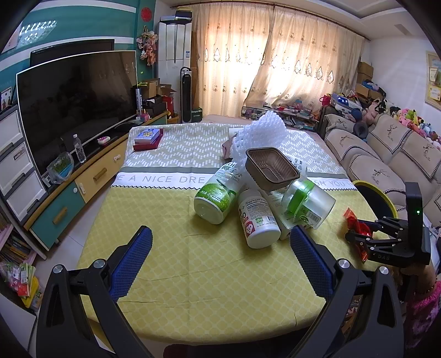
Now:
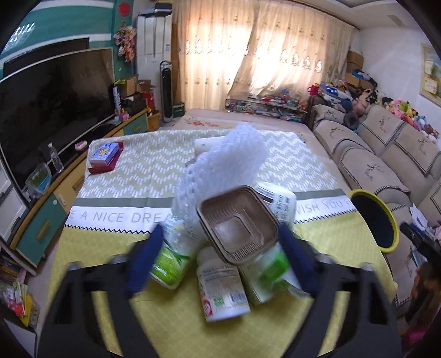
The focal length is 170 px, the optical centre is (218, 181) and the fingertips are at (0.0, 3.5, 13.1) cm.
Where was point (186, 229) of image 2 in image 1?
[233, 175]
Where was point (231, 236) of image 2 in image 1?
[267, 171]
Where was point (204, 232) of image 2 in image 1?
[248, 172]
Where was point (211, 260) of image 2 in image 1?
[251, 196]
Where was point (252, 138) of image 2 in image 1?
[276, 121]
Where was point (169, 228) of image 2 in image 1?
[220, 174]
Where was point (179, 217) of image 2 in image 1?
[228, 167]
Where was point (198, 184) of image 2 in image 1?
[245, 142]
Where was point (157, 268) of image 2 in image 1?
[214, 197]
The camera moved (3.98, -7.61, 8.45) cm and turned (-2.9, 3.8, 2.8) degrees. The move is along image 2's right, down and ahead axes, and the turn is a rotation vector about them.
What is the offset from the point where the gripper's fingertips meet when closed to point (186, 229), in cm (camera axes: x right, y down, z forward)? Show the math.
Same point in image 1: (233, 175)
Lens distortion: small
With the camera's turn undone = (233, 175) rotated by (2.9, -3.8, -2.8) degrees = (221, 166)
Disparity in y = 166 - 229 = -63 px
Pixels from centre = 166 - 181 = -15 px
Depth = (focal length × move down - pixels from centre × move ahead) / disparity = (170 × (-7.61) - (-15) × 8.45) / (-63) = (-1293.7 - (-126.75)) / (-63) = -1166.95 / (-63) = 18.5 cm
Right of the camera ≈ -3.7 cm
Down from the camera ≈ 5.4 cm
Offset = (right, down, depth) - fingertips = (-3.7, 5.4, 18.5) - (0.0, 3.5, 13.1) = (-3.7, 1.9, 5.4) cm
Between the fingers? no
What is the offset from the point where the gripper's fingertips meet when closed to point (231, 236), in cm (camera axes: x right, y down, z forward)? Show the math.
Same point in image 1: (267, 171)
Lens distortion: small
With the camera's turn undone = (267, 171) rotated by (2.9, -3.8, -2.8) degrees = (254, 160)
Disparity in y = 160 - 236 = -76 px
Pixels from centre = 160 - 181 = -21 px
Depth = (focal length × move down - pixels from centre × move ahead) / disparity = (170 × (-7.61) - (-21) × 8.45) / (-76) = (-1293.7 - (-177.45)) / (-76) = -1116.25 / (-76) = 14.7 cm
Right of the camera ≈ 1.1 cm
Down from the camera ≈ 4.9 cm
Offset = (right, down, depth) - fingertips = (1.1, 4.9, 14.7) - (0.0, 3.5, 13.1) = (1.1, 1.4, 1.6) cm
Between the fingers? maybe
